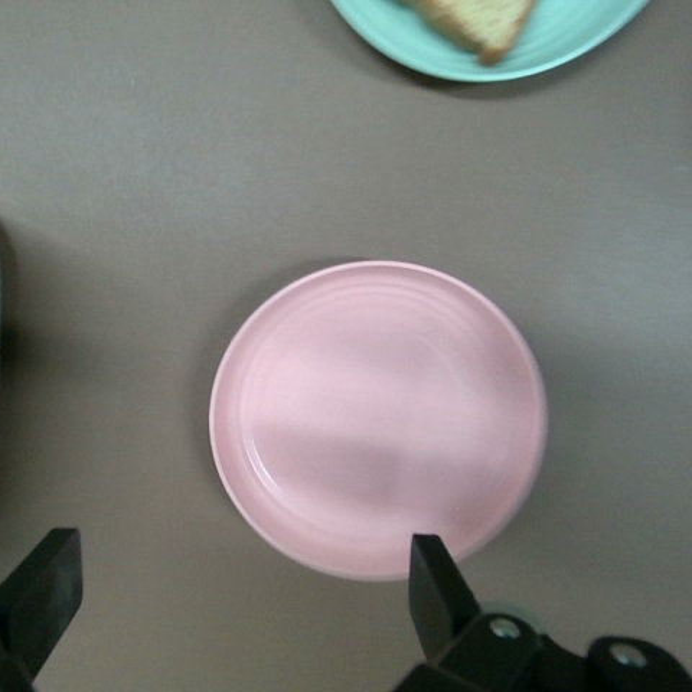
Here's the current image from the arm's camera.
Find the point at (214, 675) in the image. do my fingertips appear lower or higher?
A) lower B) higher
B) higher
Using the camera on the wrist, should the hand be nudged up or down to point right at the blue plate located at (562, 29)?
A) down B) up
B) up
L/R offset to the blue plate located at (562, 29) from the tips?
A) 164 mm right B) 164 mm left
A) 164 mm right
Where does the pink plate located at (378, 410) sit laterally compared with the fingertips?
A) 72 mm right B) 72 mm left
A) 72 mm right
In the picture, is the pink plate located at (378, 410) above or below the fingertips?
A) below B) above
B) above
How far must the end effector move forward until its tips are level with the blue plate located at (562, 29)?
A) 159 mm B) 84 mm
A) 159 mm
